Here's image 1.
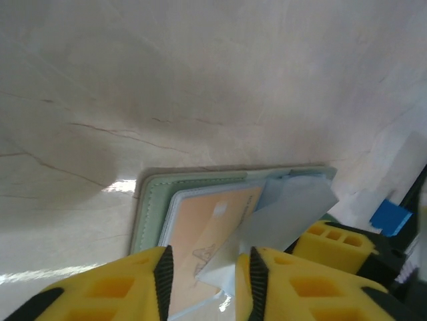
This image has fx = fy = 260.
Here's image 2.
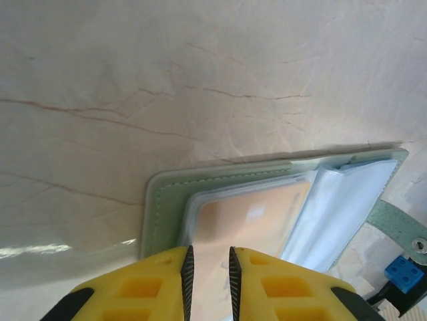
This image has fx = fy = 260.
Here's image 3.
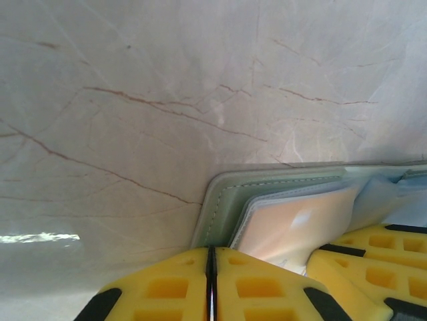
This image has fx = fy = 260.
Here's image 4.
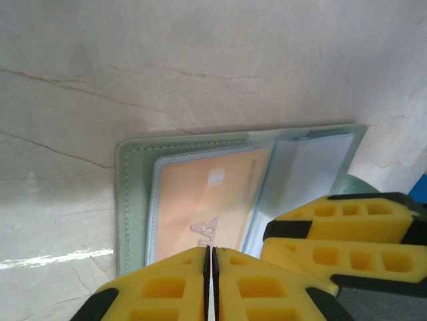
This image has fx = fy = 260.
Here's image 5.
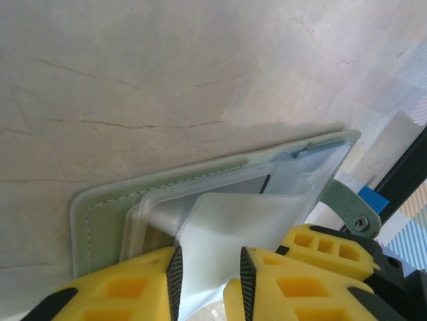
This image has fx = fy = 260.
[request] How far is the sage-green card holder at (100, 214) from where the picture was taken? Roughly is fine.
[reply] 7 centimetres.
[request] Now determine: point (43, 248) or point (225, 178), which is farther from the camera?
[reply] Point (225, 178).
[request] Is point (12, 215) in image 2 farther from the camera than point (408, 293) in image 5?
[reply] No.
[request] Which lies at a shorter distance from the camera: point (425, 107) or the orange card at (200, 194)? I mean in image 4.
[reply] The orange card at (200, 194).
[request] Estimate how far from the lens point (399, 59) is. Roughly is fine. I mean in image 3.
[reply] 8 centimetres.
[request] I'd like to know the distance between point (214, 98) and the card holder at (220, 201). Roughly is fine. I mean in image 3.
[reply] 3 centimetres.
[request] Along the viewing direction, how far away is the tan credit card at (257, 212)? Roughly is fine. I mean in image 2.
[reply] 11 centimetres.
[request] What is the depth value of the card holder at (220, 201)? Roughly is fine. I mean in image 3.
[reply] 8 centimetres.
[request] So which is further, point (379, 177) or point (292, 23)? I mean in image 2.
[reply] Point (379, 177).
